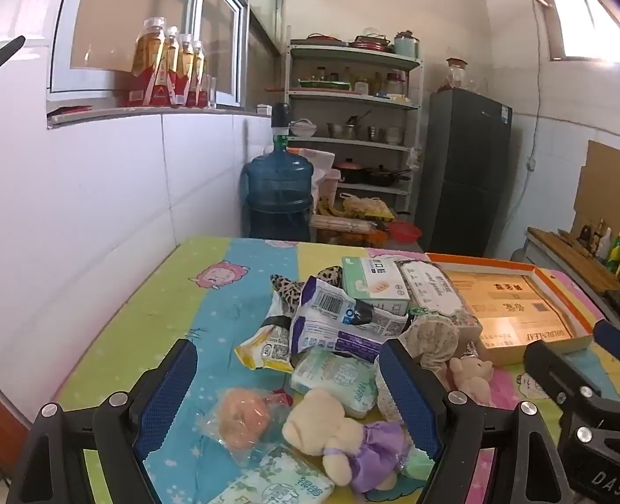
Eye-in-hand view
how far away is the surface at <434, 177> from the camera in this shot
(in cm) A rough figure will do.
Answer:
195 cm.
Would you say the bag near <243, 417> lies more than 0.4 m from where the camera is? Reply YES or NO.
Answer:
NO
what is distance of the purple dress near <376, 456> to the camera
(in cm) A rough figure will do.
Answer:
It's 15 cm away.
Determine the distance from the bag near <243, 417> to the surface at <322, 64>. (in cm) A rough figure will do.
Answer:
That's roughly 242 cm.
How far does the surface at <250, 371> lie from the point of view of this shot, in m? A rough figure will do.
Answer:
0.25 m or so.
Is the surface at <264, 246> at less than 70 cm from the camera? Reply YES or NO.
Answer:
YES
